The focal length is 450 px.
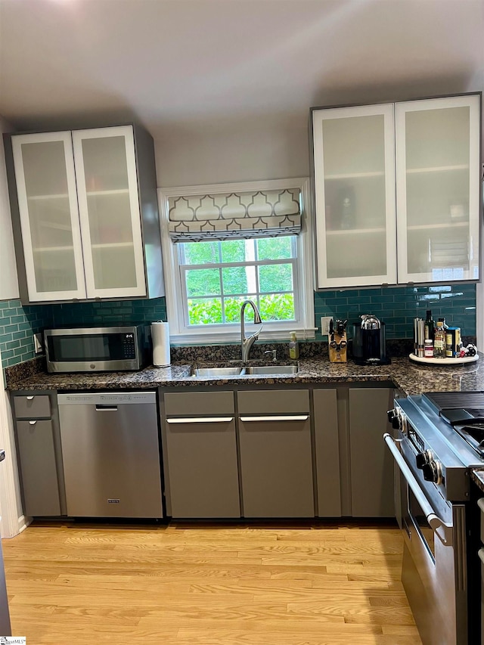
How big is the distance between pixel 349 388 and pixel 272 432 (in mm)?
508

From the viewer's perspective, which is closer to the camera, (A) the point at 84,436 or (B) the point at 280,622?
(B) the point at 280,622

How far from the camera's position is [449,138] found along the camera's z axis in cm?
256

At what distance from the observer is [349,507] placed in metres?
2.62

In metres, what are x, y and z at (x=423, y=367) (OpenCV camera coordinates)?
(1.04, 0.26, 2.60)

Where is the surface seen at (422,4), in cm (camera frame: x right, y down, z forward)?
(73, -128, 182)

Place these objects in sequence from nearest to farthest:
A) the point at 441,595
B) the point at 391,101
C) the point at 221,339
1. the point at 441,595
2. the point at 391,101
3. the point at 221,339

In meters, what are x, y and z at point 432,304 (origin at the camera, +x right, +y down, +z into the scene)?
(1.27, -0.12, 2.99)

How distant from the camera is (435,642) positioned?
1549 millimetres

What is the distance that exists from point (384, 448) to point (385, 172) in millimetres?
1580

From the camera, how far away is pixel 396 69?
7.86 ft

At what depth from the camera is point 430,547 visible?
1553 mm

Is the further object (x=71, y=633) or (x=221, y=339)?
(x=221, y=339)

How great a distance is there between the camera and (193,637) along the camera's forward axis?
1.89 m

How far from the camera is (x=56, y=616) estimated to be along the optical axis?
2.05m

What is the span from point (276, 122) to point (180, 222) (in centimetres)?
93

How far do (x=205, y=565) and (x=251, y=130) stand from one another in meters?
2.69

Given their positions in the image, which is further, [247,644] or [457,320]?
[457,320]

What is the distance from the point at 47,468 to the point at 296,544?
1.55 m

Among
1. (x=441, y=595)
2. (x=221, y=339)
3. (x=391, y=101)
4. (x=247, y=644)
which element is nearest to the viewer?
(x=441, y=595)

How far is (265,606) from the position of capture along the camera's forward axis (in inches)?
80.5

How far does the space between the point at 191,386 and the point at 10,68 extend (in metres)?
1.86

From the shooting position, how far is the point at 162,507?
2.71m
